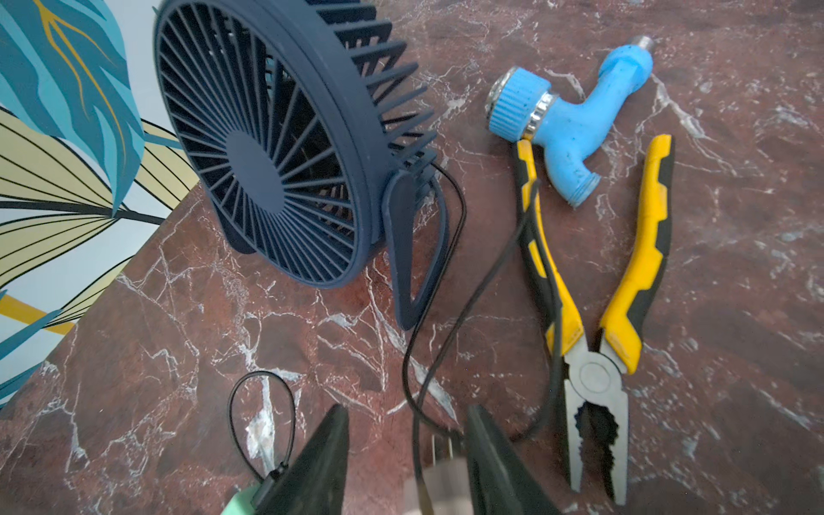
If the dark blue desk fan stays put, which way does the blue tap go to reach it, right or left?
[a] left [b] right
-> a
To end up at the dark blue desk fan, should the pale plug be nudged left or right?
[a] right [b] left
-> b
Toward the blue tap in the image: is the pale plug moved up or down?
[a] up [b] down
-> a
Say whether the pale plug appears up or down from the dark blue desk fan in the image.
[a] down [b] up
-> a
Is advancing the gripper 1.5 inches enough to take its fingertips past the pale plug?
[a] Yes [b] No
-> a
